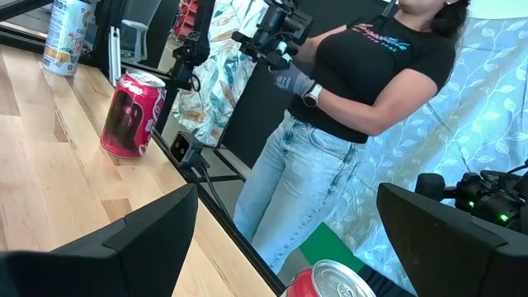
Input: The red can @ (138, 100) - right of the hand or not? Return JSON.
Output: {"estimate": false}
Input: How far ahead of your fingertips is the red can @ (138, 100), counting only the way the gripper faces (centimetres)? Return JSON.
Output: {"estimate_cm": 27.4}
